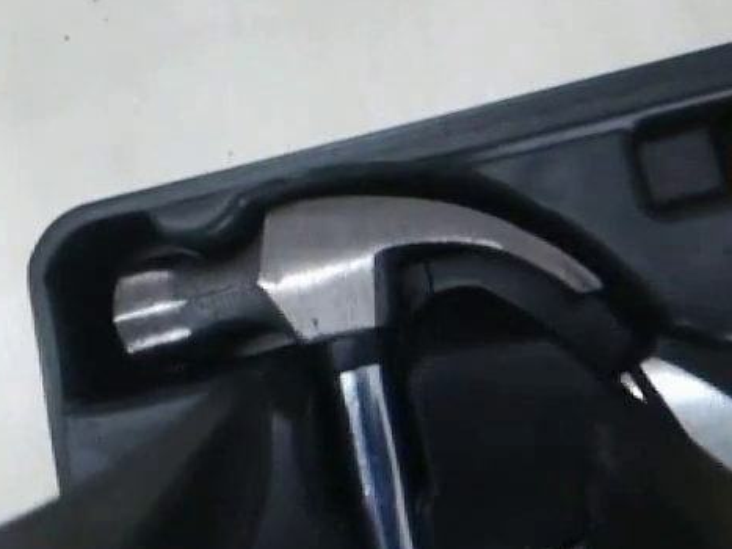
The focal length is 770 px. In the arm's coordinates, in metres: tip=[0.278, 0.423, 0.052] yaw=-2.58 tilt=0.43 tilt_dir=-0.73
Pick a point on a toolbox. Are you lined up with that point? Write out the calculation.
Toolbox: at (616, 167)
Going straight down, the gripper lands at: (431, 424)
Gap right in the image ≈ 0.034 m
Gap up in the image ≈ 0.049 m
Image right, in the arm's axes = (cos(yaw), sin(yaw)) = (cos(-2.58), sin(-2.58)) = (-0.846, -0.533)
Image up, in the arm's axes = (-sin(yaw), cos(yaw)) = (0.533, -0.846)
Move = gap right × image right + gap up × image up = 0.034 × (-0.846, -0.533) + 0.049 × (0.533, -0.846) = (-0.003, -0.060) m
New position = tip + move = (0.278, 0.423) + (-0.003, -0.060) = (0.275, 0.363) m
Distance to move = √((-0.003)² + (-0.060)²) = 0.060 m
Lined up (within 0.02 m)? 0.060 ≥ 0.02, so no
